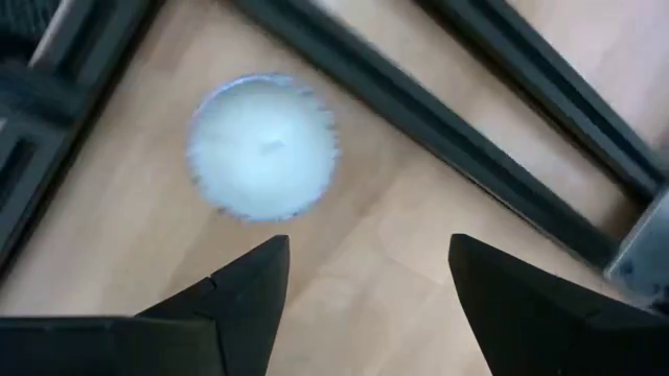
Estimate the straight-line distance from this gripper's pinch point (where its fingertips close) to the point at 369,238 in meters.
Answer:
0.091

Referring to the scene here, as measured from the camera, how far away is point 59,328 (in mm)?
34

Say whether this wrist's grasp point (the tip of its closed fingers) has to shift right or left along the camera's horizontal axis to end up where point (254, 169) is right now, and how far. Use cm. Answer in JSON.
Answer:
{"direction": "left", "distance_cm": 4.6}

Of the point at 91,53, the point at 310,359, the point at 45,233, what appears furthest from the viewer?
the point at 310,359

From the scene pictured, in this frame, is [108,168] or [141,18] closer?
[141,18]

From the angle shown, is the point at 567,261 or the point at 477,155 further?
the point at 567,261

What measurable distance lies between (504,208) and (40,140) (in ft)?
0.793

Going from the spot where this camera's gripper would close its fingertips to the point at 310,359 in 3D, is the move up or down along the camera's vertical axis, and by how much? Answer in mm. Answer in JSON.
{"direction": "down", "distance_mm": 87}

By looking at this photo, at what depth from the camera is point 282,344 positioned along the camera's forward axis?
20.2cm

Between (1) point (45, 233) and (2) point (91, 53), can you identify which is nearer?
(2) point (91, 53)

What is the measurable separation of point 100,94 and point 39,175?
0.041 m

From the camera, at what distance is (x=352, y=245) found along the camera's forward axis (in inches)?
7.79

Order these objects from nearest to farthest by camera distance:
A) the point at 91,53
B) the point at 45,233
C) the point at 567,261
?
the point at 91,53 → the point at 45,233 → the point at 567,261

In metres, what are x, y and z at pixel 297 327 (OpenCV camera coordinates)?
(-0.023, 0.082, 0.201)

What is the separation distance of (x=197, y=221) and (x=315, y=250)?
0.214 feet

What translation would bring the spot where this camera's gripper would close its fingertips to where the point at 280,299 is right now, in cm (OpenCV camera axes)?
(-2.6, 1.2, -1.5)

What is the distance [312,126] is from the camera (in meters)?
0.147

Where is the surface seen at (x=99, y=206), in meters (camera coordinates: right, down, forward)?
(-0.113, 0.008, 0.160)

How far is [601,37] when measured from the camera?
7.79 inches

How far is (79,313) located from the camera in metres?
0.170

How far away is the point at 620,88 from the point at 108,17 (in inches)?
10.91

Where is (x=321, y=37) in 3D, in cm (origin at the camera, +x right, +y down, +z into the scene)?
(-0.6, -6.8, 15.1)

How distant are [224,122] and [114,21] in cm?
5.6

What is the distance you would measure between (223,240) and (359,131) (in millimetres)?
93

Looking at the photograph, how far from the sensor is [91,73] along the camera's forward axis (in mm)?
131

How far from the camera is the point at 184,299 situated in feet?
0.211

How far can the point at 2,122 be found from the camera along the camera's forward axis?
0.124m
